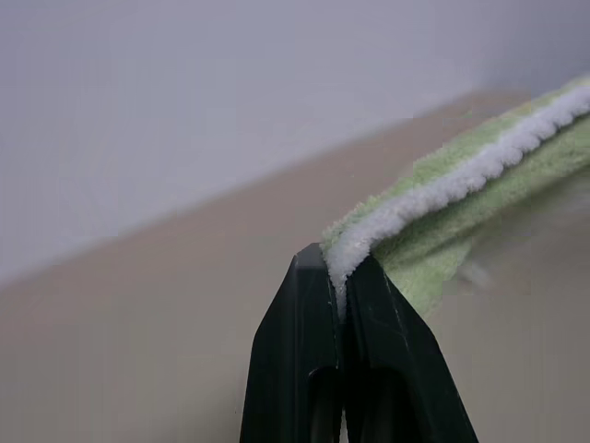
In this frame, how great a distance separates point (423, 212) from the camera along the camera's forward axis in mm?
80

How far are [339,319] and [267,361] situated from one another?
0.018m

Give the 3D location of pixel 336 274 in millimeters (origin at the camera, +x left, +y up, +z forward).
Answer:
(-9, -11, 75)

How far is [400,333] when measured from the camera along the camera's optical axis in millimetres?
64

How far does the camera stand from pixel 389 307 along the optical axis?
0.068m

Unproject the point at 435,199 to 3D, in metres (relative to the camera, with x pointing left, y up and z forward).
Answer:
(-0.031, 0.005, 0.080)

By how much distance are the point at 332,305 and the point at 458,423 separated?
2.7 centimetres

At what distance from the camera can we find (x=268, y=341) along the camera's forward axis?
0.210 feet

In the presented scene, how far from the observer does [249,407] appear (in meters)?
0.057

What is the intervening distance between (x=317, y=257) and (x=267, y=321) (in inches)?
0.71

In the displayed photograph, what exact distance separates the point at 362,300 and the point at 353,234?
0.016m

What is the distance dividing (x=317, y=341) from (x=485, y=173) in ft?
0.183

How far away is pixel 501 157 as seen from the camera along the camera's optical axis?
85 millimetres

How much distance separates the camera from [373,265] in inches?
2.96

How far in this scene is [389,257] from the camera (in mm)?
93

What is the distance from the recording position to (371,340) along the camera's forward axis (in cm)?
6.2

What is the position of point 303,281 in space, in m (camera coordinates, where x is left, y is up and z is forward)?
(-0.002, -0.011, 0.071)
